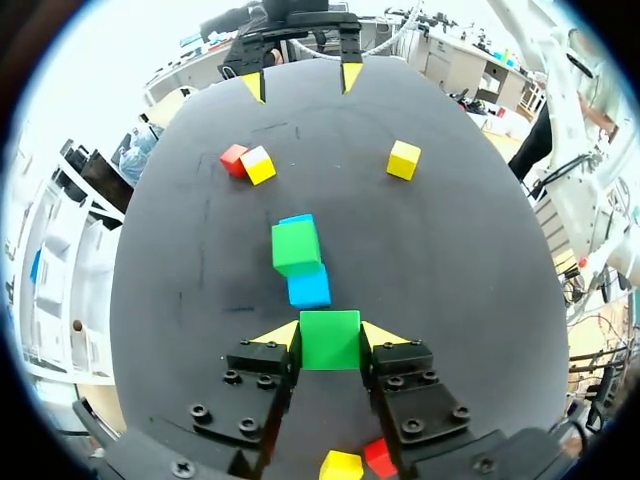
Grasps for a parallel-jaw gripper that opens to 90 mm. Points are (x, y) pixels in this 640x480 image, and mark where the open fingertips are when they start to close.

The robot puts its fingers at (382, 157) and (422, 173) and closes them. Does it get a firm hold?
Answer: Yes

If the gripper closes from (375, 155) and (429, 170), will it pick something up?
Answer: Yes

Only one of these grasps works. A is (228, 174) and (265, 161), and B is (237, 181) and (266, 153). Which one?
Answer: B

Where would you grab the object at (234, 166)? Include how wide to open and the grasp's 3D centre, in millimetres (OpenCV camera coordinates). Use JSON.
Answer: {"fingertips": [[233, 188], [273, 149]], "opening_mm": 76, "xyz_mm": [-96, -98, 243]}

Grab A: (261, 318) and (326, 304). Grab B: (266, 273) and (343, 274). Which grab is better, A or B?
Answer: B

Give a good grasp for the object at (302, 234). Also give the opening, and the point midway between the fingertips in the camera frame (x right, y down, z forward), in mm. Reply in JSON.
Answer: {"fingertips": [[271, 275], [335, 266]], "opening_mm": 53, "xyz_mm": [-21, 21, 165]}

